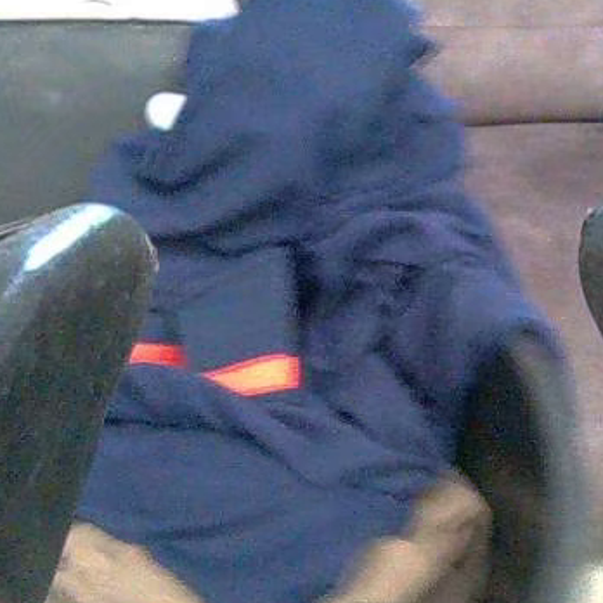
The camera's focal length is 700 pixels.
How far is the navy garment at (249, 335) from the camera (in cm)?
30.1
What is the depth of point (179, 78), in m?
0.380
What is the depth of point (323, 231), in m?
0.326
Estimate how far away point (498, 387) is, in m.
0.279
